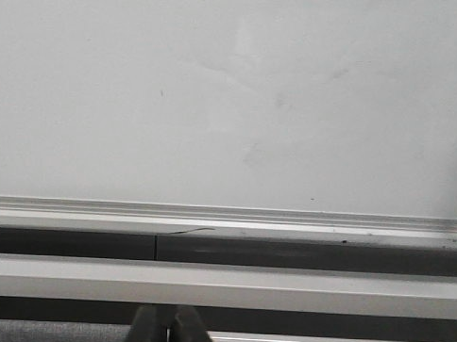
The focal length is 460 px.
in-plane offset from the tool axis to the whiteboard at 167,94 ... right 0 cm, up 4 cm
the whiteboard at 167,94 distance to camera ... 22 cm
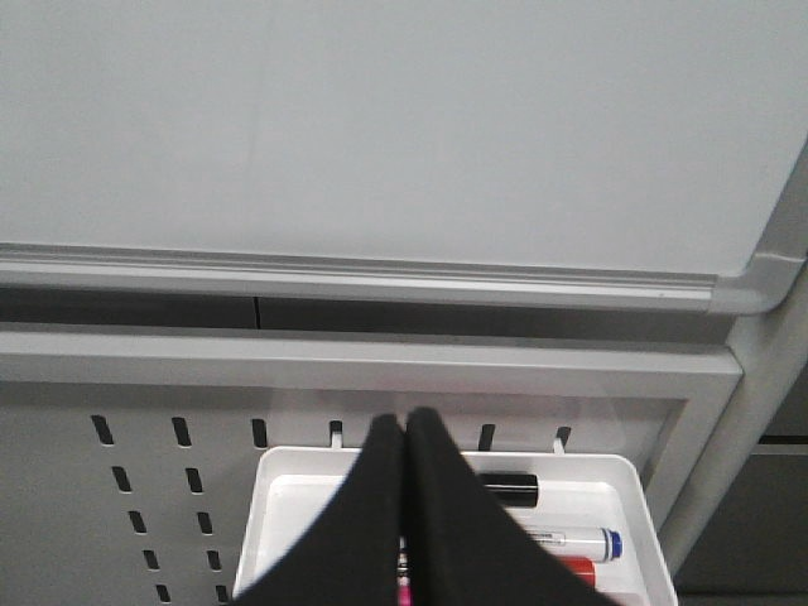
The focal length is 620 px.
in-plane offset from the tool axis to the blue-capped marker at 581,544 ... right 8 cm, down 15 cm
the white tray at 628,482 distance to camera ... 32 cm
